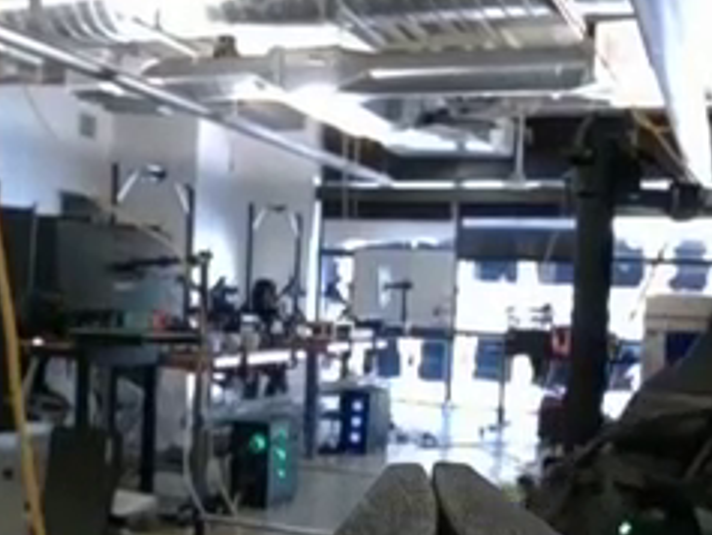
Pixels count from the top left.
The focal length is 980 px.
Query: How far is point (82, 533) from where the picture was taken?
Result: 364.1 cm
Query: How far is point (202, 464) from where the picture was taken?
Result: 416.6 cm
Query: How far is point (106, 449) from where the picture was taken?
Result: 375.1 cm
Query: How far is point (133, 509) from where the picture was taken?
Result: 384.6 cm
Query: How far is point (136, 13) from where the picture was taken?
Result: 459.8 cm
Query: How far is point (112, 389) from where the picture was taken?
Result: 399.6 cm
